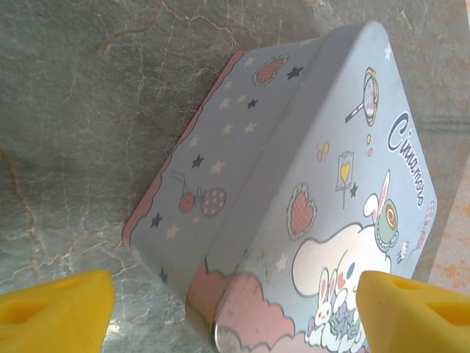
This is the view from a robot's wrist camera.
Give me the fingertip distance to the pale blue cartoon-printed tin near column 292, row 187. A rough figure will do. From the end effector fingertips to the pale blue cartoon-printed tin it is 4 centimetres.
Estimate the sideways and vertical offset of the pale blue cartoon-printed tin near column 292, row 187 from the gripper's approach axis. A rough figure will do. To line the gripper up with the pale blue cartoon-printed tin near column 292, row 187 in its own frame, it should move 2 centimetres to the right and 3 centimetres up.
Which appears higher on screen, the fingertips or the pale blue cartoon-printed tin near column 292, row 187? The pale blue cartoon-printed tin near column 292, row 187 is higher in the 2D image.
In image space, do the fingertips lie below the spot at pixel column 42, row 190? Yes.
